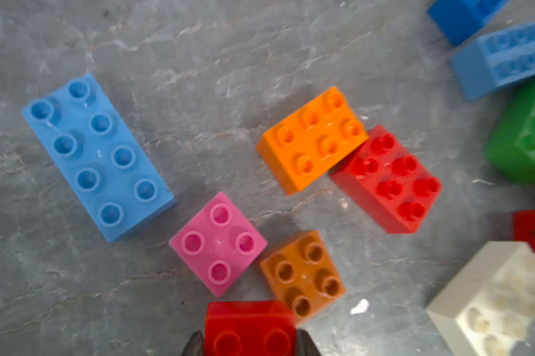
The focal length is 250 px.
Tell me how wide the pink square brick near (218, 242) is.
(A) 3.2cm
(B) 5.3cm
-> A
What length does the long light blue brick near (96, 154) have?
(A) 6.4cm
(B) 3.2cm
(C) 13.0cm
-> A
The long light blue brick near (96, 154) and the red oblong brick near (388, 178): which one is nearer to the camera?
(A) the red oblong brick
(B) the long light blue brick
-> B
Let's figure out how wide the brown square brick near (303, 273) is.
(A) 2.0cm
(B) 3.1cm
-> B
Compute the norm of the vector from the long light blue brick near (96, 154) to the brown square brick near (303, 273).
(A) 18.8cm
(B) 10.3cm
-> B
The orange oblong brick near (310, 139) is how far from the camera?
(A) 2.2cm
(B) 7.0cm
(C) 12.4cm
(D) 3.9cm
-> C
